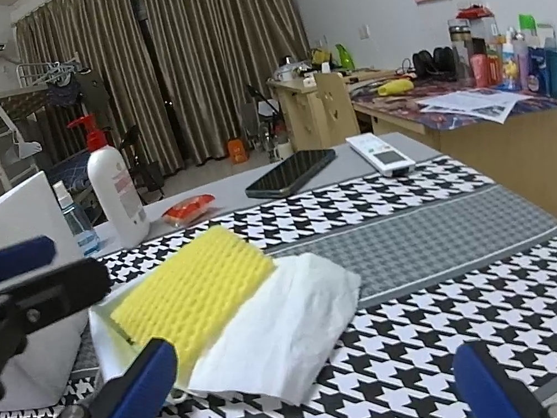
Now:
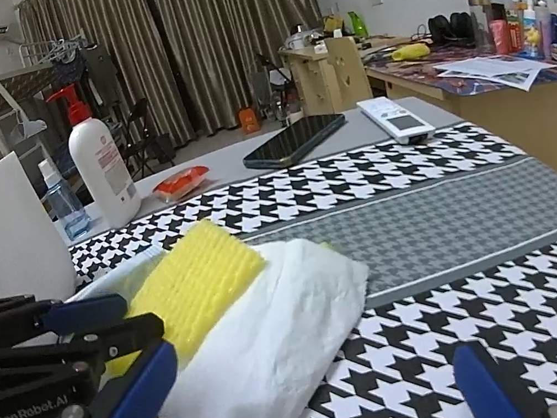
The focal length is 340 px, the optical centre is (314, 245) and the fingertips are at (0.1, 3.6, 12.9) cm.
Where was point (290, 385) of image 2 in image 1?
[303, 360]
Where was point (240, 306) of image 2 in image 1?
[261, 299]
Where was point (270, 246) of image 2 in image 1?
[281, 259]
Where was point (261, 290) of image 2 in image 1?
[278, 288]
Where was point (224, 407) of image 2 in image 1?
[252, 379]
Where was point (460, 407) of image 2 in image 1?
[436, 377]
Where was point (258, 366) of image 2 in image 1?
[278, 344]
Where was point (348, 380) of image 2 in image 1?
[347, 361]
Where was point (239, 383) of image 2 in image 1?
[264, 357]
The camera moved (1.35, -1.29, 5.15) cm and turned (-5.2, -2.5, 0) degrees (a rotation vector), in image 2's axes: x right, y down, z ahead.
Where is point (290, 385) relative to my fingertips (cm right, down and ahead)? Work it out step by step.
Match in image 1: (303, 360)
Lens distortion: small
With the camera's turn undone = (303, 360) rotated by (5.2, 2.5, 0) degrees = (318, 327)
Shift in y = 327 - 385 = -58 px
Pixels from centre = 327 - 245 = 82 px
Depth = (focal length * move down - pixels from centre * move ahead) / shift = (340 * (-1.29) - 82 * 5.15) / (-58) = (-438.6 - 422.3) / (-58) = -860.9 / (-58) = 14.8 cm
Right of the camera ≈ -1.1 cm
Down from the camera ≈ 6.5 cm
Offset = (right, down, depth) - fingertips = (-1.1, 6.5, 14.8) - (0.1, 3.6, 12.9) = (-1.2, 2.9, 1.9) cm
Between the fingers? no
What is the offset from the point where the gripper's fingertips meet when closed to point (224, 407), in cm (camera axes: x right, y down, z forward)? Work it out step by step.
Match in image 1: (252, 379)
Lens distortion: too large to triangulate
Estimated depth ≈ 13.5 cm
Right of the camera ≈ -4.0 cm
Down from the camera ≈ 7.3 cm
Offset = (right, down, depth) - fingertips = (-4.0, 7.3, 13.5) - (0.1, 3.6, 12.9) = (-4.1, 3.7, 0.6) cm
Between the fingers? no
